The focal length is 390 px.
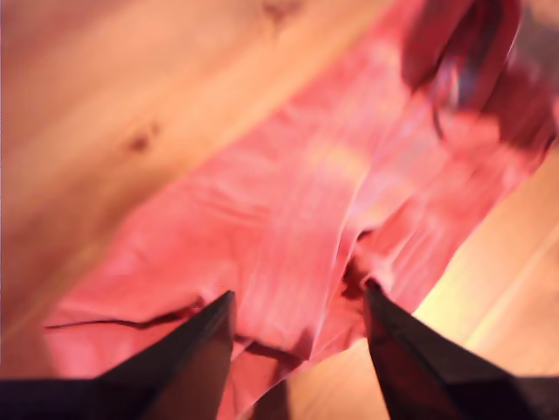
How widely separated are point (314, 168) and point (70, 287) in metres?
0.161

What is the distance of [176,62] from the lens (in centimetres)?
28.4

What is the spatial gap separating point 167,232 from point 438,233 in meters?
0.166

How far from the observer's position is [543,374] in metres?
0.216

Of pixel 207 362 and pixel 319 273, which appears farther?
pixel 319 273

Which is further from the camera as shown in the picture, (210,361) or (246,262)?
(246,262)

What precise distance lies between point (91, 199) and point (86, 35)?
13.2 cm

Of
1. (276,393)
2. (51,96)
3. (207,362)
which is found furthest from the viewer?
(51,96)

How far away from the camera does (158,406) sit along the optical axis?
0.249 ft

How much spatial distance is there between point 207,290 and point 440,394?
168 mm

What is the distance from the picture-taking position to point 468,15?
283mm

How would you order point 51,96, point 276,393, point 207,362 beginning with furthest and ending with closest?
point 51,96
point 276,393
point 207,362

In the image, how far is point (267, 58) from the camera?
28.7 cm

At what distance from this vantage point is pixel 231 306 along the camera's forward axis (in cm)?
11.9

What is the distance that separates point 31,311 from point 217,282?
4.04 inches

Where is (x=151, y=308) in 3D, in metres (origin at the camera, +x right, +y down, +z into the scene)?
(-0.077, 0.051, 0.223)

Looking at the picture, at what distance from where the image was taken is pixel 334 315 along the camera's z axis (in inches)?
8.84

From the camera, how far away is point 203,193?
0.249m

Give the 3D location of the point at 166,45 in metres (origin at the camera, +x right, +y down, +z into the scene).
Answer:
(-0.089, -0.126, 0.289)

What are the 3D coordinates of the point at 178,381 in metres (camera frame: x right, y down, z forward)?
(-0.024, 0.035, 0.084)

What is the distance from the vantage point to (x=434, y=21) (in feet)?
0.949

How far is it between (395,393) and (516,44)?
29.6cm

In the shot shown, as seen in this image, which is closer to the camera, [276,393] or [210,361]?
[210,361]
